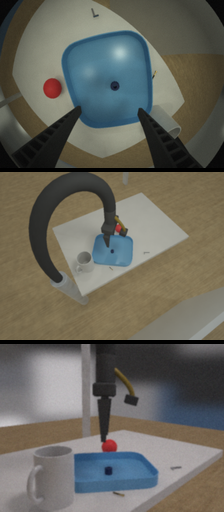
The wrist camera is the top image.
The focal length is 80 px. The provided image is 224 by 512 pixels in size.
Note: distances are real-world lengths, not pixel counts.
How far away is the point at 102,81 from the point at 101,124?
133 millimetres

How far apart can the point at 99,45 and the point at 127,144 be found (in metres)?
0.390

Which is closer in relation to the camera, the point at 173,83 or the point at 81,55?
the point at 81,55

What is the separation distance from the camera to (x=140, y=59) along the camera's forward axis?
0.588 feet

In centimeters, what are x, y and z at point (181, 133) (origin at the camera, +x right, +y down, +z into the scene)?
(196.5, 139.8, 124.0)

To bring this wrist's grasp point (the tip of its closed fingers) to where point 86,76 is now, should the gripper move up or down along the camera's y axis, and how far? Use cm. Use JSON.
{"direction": "up", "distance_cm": 5.7}

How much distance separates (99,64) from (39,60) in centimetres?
22.5

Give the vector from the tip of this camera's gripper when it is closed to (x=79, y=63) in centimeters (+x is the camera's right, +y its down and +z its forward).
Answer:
(-7.7, -9.1, 7.7)

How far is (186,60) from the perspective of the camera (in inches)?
30.67

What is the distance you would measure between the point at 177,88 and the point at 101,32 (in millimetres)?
294

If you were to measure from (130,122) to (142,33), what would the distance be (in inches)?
32.24

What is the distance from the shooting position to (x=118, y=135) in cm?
24.9

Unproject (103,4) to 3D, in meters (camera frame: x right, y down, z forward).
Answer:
(-0.101, -0.994, 0.612)

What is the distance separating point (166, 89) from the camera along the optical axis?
0.664 feet

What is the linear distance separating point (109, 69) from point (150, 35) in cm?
68.7

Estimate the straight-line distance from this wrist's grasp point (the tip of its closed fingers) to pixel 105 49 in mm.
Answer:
139

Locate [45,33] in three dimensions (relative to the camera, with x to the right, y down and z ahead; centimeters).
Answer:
(-22.2, -16.9, 15.4)

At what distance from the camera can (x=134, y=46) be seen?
0.561 feet

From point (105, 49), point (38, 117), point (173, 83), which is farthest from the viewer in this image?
point (38, 117)

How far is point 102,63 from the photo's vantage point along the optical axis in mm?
182

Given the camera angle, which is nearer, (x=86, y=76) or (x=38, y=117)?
(x=86, y=76)

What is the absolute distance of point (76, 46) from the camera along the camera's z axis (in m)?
0.170

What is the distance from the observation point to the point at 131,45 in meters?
0.171

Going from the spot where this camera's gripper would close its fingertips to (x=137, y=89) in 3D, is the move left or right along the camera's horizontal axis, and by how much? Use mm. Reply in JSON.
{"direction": "right", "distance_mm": 72}

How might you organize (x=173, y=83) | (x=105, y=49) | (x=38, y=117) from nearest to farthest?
(x=105, y=49) → (x=173, y=83) → (x=38, y=117)

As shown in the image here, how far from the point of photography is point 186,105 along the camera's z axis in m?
0.981

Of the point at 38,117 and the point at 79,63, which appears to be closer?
the point at 79,63
